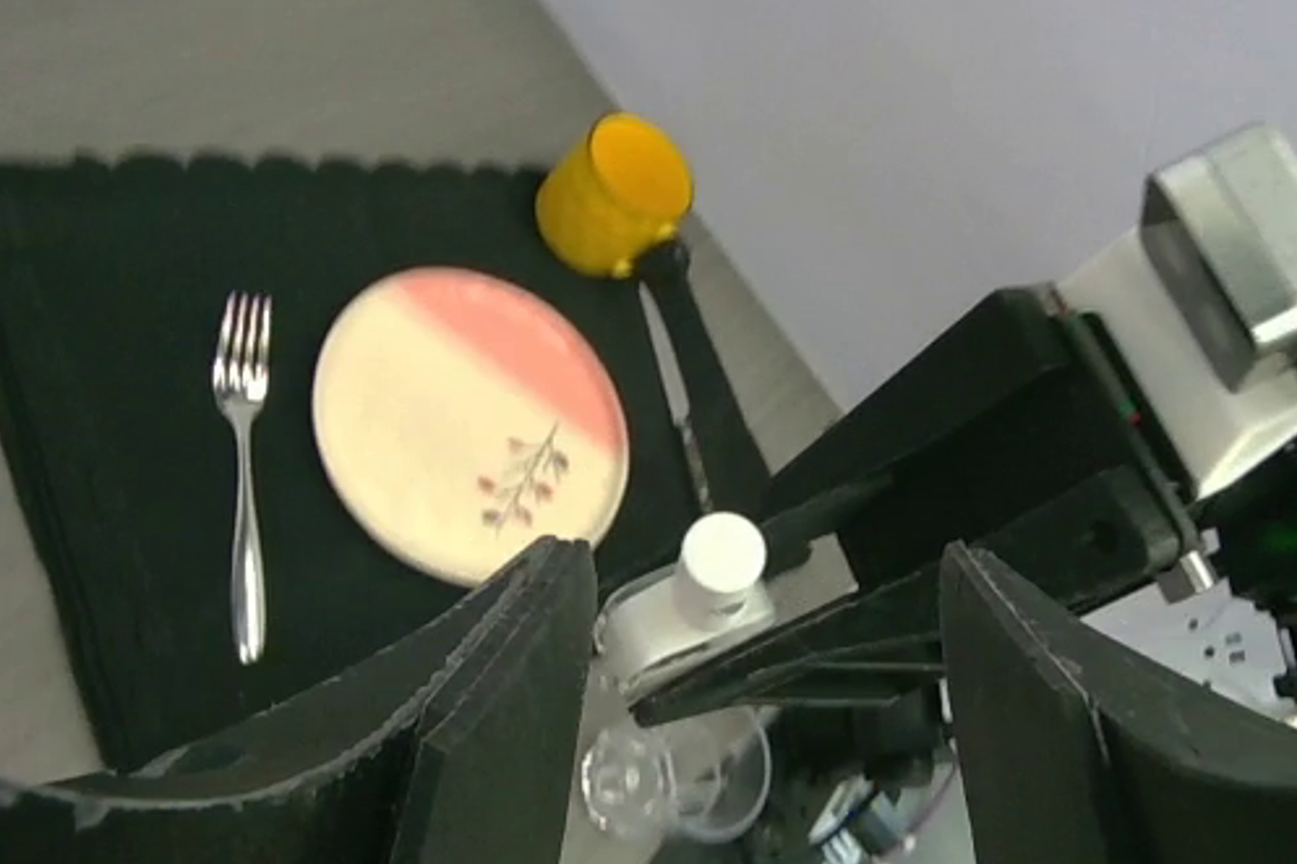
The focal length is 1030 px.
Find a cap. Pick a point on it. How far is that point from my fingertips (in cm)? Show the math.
Where the fingertips would meet: at (764, 546), depth ≈ 14.9 cm
Cap: at (721, 552), depth ≈ 20.2 cm
Forward = object depth − fingertip depth = 20.2 − 14.9 = 5.3 cm
Right of the fingertips ≈ -1.0 cm
Down from the fingertips ≈ 0.8 cm
Distance = √(forward² + right² + down²) = √(5.3² + (-1.0)² + 0.8²) = 5.5 cm
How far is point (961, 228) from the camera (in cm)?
82.3
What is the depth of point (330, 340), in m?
0.60
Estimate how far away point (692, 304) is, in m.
0.82
